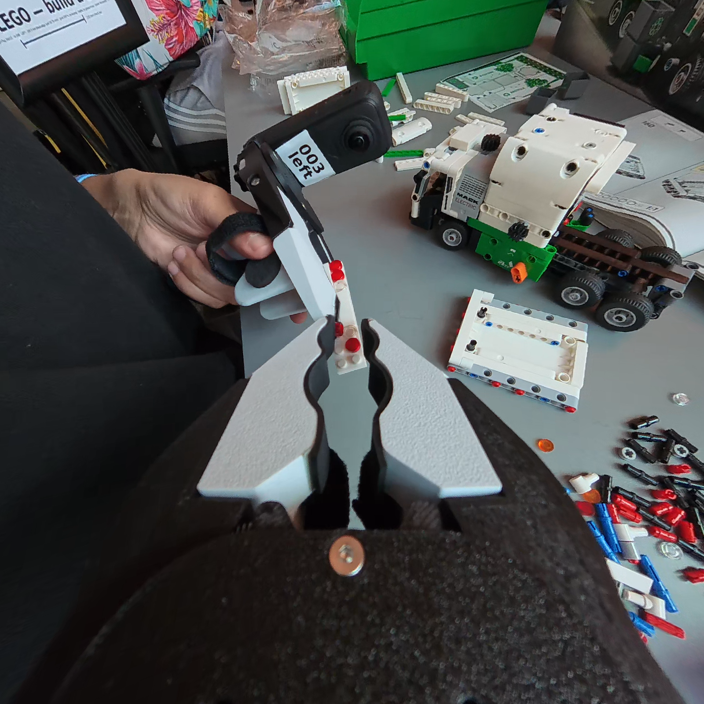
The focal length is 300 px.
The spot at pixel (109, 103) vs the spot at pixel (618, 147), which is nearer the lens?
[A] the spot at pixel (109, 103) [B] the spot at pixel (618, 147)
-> B
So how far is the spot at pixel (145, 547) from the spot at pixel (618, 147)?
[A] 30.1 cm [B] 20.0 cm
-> A
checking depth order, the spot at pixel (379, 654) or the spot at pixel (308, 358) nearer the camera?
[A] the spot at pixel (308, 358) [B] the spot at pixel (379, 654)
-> B
